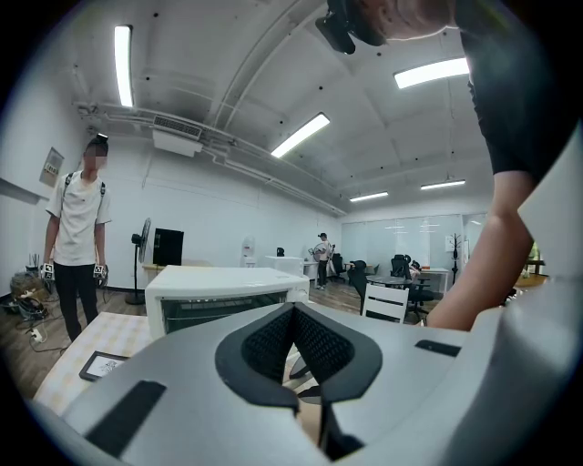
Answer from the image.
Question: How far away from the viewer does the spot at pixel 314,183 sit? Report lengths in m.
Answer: around 4.588 m

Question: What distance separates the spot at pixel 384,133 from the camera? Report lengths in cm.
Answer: around 228.8 cm

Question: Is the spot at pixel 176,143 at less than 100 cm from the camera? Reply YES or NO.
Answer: NO

